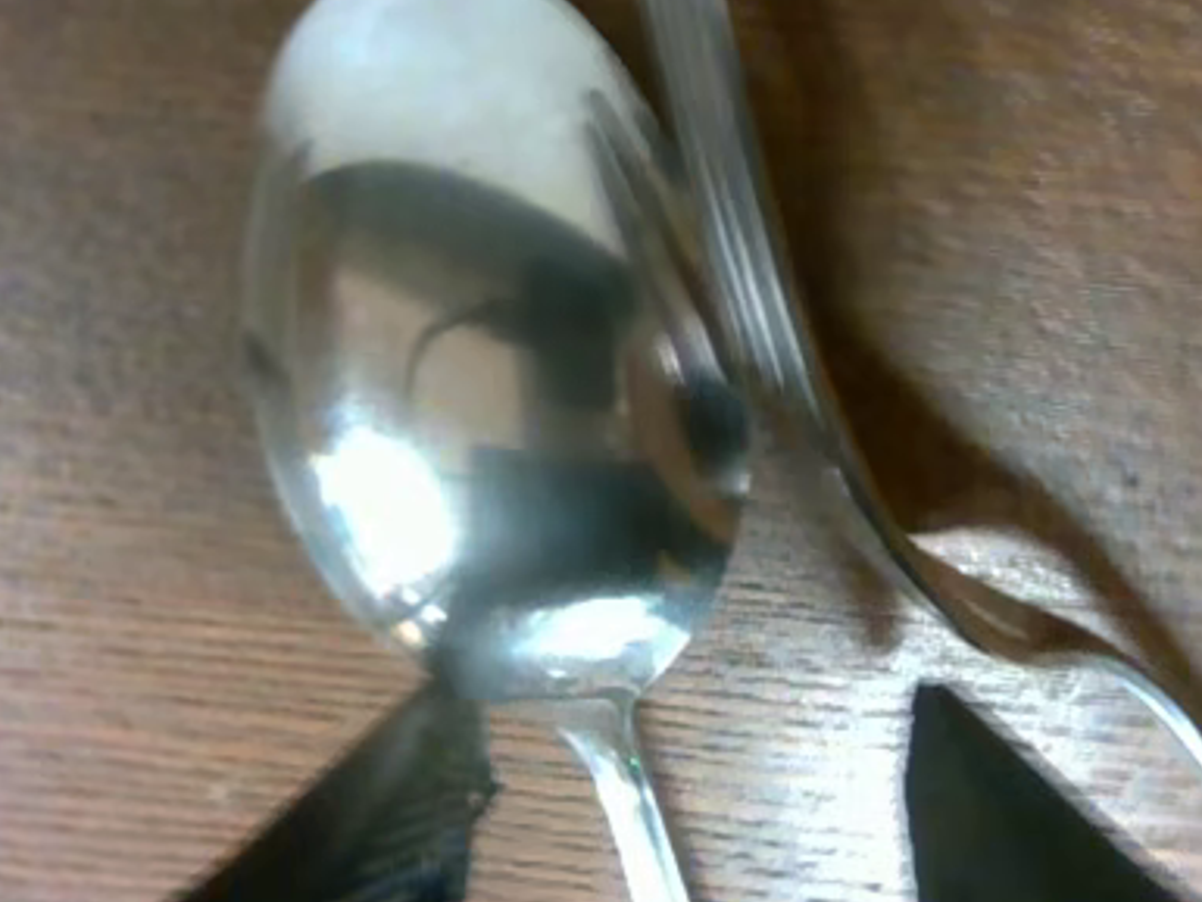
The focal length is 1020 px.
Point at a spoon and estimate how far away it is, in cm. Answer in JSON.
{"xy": [497, 410], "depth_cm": 8.7}
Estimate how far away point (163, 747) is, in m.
0.113
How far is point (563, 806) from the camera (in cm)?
11.4
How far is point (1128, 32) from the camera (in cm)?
8.4
